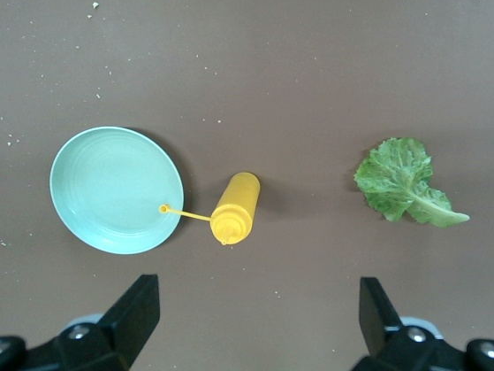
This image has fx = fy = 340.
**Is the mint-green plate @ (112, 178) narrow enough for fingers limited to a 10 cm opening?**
no

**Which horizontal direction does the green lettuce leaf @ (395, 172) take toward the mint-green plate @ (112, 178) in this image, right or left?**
left

